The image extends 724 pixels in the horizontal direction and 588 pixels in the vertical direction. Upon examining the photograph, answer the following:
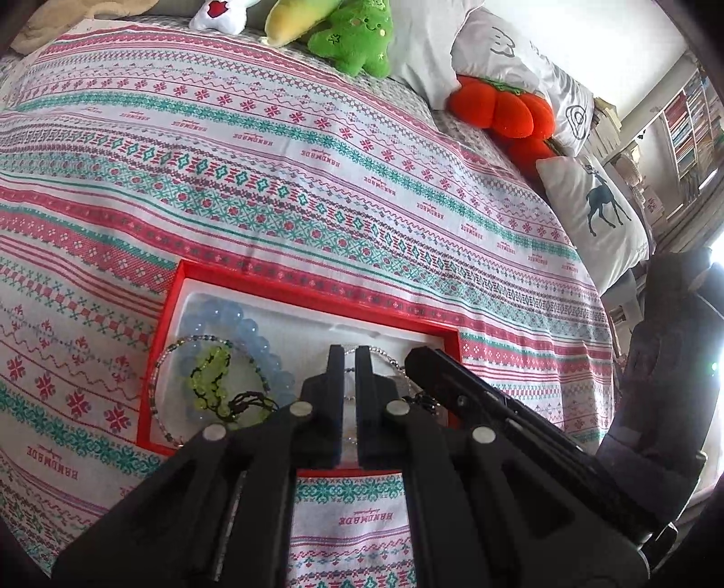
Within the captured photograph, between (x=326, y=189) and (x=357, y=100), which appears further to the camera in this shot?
(x=357, y=100)

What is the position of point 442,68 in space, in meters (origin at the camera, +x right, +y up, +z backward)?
(0.219, 0.510, -0.485)

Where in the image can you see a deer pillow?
(598, 211)

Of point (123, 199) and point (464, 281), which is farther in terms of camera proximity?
point (464, 281)

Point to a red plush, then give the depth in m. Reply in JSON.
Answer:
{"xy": [507, 113], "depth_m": 0.505}

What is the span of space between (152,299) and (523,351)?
1.256 feet

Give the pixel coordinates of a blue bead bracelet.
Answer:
[254, 329]

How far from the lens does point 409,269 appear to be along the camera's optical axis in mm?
247

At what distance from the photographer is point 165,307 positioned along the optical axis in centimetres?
10.6

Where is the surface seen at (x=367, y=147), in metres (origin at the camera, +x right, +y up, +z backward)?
(0.019, 0.154, -0.286)

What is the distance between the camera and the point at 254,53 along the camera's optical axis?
247 mm

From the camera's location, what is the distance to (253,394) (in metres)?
0.115

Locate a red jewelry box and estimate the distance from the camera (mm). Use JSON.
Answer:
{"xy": [175, 291], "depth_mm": 116}

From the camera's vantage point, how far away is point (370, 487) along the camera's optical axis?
150mm

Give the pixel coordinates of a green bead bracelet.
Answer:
[208, 379]

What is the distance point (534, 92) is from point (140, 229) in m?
0.928

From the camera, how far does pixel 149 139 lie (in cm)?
16.7

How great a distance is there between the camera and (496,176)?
0.368 m

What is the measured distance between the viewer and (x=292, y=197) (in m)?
0.209

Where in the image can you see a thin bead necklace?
(155,375)

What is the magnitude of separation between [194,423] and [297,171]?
212mm

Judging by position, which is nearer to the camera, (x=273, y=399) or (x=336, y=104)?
(x=273, y=399)

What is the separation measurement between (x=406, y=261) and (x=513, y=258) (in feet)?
0.690
